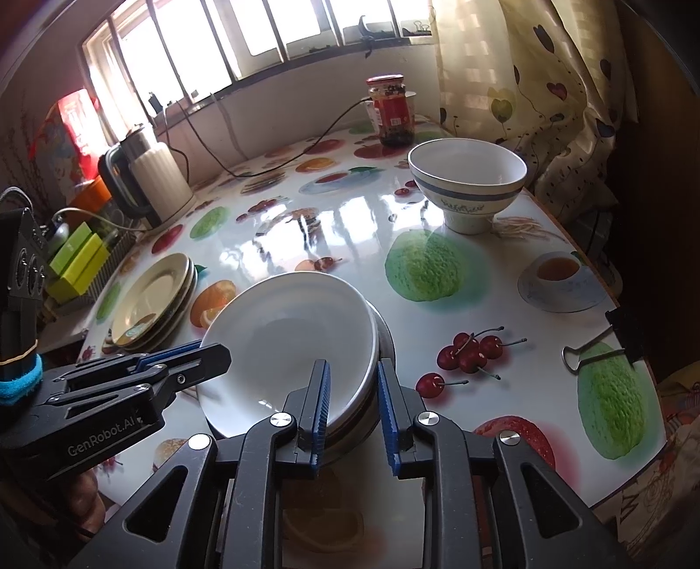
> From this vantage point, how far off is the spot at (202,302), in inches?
That's 10.9 in.
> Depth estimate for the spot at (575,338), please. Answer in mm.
Looks like 147 mm.
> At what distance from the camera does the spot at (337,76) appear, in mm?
Depth: 487 mm.
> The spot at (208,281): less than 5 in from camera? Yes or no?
no
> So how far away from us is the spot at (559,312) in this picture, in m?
0.165 m or so.
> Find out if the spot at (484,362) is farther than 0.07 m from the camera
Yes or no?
yes
